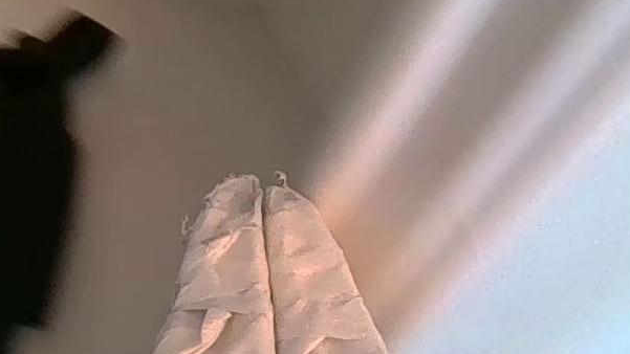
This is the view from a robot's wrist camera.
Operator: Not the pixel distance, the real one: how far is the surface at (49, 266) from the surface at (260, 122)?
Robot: 30.8 centimeters.
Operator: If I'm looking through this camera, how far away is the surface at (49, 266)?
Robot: 39.1 centimeters.
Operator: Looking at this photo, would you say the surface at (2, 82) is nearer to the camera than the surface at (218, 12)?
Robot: Yes.
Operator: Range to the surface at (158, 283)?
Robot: 47.1 centimeters.
